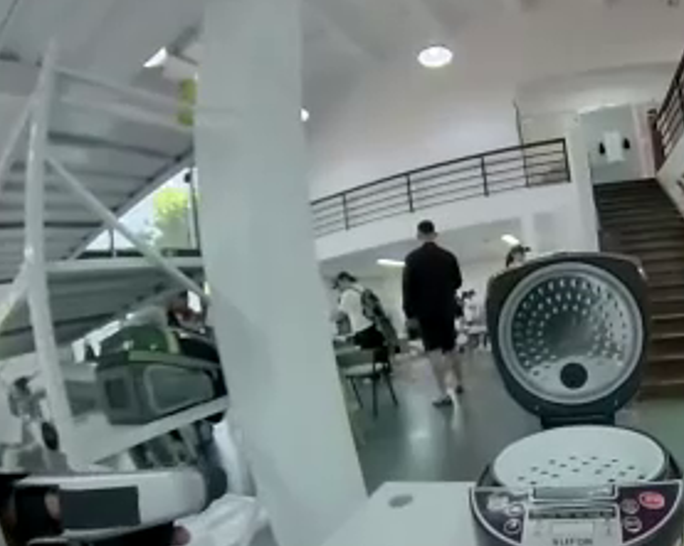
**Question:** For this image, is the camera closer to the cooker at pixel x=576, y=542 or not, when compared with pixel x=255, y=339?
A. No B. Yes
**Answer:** B.

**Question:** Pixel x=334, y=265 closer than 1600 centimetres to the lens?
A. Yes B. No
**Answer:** A.

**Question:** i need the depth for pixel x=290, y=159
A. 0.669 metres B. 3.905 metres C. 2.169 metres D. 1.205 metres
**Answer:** D.

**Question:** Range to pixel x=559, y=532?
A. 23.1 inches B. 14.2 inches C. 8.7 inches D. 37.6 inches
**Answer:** C.

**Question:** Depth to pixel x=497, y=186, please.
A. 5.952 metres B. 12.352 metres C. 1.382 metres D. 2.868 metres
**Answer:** A.

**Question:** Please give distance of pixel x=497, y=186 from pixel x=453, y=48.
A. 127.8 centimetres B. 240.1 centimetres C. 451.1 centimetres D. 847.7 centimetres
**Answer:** B.

